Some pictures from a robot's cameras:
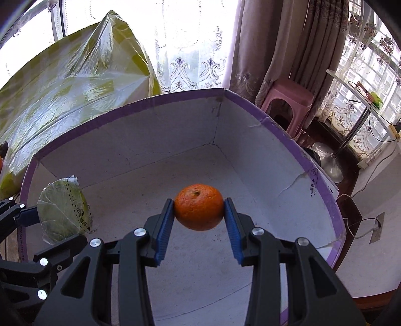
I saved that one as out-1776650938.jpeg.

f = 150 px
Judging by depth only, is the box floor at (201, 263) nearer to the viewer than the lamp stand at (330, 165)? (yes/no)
yes

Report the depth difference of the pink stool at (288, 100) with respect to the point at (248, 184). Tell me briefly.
Just about 531 mm.

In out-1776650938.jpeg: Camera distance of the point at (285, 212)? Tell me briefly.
Around 174 mm.

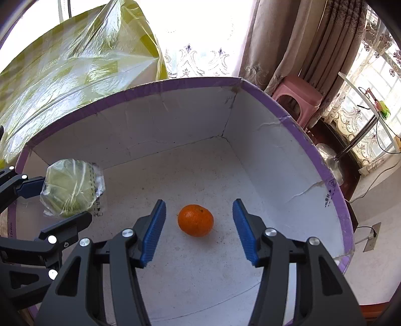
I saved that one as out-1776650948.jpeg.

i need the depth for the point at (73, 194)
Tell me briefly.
95 mm.

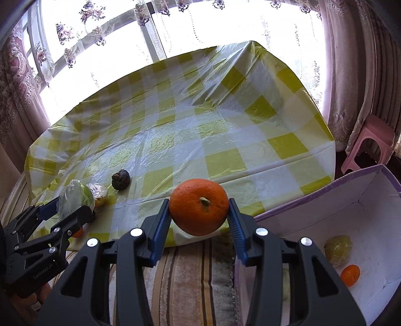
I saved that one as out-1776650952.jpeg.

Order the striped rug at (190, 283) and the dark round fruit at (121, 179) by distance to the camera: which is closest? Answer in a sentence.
The striped rug is the nearer one.

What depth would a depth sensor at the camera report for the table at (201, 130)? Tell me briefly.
Close to 325 mm.

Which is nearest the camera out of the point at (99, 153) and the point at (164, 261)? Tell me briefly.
Should be the point at (164, 261).

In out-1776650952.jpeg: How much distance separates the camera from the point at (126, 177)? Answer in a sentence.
The point at (126, 177) sits about 256 mm away.

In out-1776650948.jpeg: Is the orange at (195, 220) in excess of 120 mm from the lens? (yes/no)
yes

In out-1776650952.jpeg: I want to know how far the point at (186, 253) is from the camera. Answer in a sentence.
The camera is 175 mm from the point at (186, 253).

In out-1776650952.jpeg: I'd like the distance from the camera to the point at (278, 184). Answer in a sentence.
The point at (278, 184) sits about 183 mm away.

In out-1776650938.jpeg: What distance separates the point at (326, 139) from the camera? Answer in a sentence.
I'd say 1157 mm.

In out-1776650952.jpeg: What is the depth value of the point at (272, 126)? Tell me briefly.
About 270 mm.

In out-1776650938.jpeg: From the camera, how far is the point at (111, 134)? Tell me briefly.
Close to 177 mm.

